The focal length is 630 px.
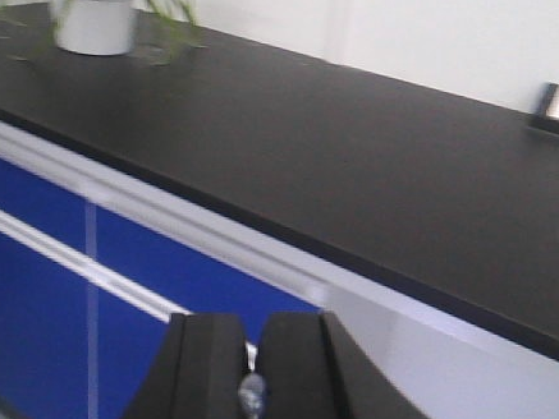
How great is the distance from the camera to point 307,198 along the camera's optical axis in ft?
2.52

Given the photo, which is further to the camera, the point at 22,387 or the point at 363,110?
the point at 22,387

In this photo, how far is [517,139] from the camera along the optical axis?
1.06 metres

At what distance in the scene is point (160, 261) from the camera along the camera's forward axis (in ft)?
2.85

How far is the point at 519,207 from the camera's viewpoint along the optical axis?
82.5 centimetres

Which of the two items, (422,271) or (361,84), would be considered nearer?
(422,271)

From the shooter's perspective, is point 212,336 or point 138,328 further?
point 138,328

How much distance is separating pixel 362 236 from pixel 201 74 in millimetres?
601

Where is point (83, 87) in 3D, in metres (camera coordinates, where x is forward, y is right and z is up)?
(1.026, -0.322, 0.201)

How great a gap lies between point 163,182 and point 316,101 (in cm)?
42.5

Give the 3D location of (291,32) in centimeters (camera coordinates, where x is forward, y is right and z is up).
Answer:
(141.8, 2.6, 39.9)

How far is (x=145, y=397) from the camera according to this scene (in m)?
0.09

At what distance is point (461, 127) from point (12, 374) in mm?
945

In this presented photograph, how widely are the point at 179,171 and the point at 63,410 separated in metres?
0.61

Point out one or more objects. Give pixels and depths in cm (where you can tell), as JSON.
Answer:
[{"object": "clear dropper", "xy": [252, 397]}, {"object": "tabletop", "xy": [292, 150], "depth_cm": 89.6}]

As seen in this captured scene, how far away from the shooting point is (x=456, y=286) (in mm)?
634

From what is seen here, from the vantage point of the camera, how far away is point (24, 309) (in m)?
1.10

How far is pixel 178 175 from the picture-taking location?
78.1 centimetres
